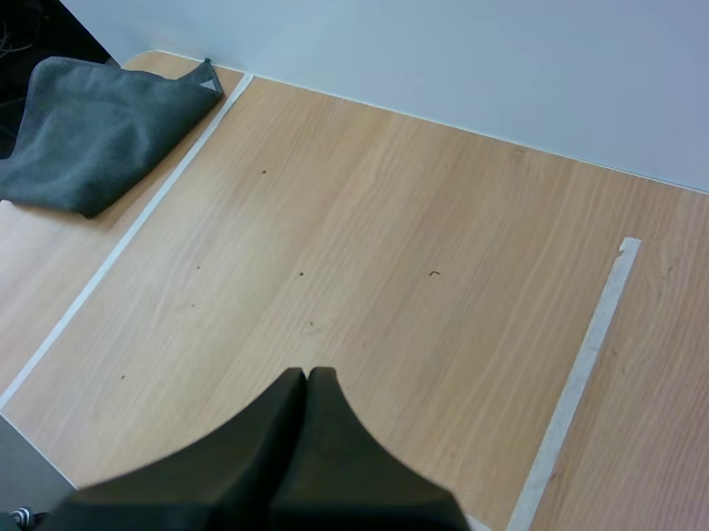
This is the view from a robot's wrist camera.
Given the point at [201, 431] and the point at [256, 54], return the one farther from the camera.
I'd go with the point at [256, 54].
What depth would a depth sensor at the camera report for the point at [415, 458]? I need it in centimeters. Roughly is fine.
About 31cm from the camera.
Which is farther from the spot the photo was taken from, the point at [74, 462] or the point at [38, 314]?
That's the point at [38, 314].
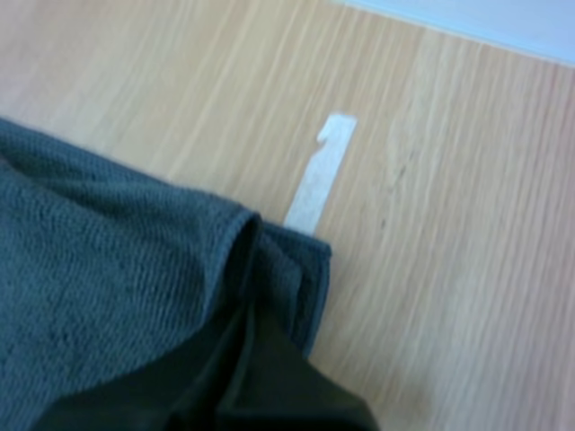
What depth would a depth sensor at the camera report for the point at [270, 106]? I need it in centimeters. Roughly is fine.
About 15cm from the camera.
